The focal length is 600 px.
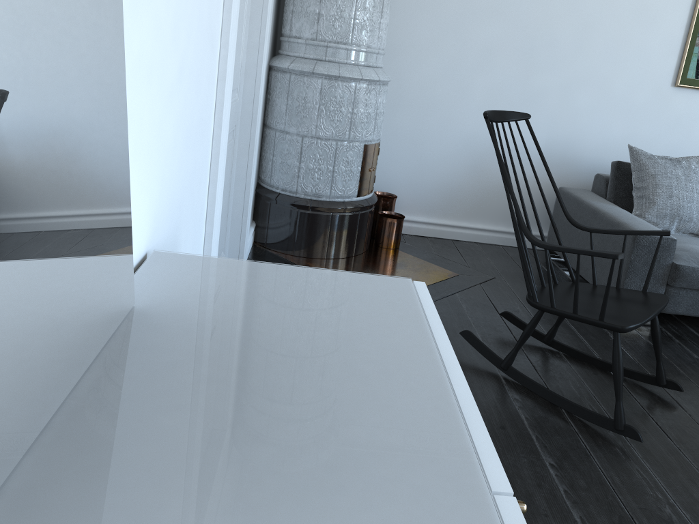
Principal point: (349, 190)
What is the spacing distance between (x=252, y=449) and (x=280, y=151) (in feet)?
23.0

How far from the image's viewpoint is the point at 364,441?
8999mm

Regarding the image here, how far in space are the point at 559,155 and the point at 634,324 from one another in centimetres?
216

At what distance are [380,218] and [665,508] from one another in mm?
2238

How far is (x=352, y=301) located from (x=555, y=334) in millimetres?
7438

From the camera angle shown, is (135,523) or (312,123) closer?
(312,123)

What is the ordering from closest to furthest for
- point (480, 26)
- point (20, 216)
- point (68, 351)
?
point (20, 216), point (68, 351), point (480, 26)

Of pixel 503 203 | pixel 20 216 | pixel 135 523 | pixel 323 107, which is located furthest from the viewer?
pixel 135 523

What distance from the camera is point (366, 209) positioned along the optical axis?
3.50m

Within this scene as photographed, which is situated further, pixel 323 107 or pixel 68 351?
pixel 323 107

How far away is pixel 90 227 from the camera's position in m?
0.75

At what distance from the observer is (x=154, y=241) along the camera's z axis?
124 cm

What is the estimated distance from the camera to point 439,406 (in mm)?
9061

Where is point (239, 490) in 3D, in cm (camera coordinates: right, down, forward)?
(-157, 431, 863)

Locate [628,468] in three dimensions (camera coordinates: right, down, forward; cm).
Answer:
(89, 88, 191)

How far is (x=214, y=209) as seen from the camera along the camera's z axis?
6.06 ft

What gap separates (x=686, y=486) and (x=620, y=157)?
2.59 meters

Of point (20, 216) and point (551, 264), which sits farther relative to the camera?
point (551, 264)

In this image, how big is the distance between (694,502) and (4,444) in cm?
196

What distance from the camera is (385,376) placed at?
371 inches

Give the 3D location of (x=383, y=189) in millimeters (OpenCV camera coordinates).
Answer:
(227, -7, 4037)

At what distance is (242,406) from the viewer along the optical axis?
9.26m

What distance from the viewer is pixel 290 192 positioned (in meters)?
3.34
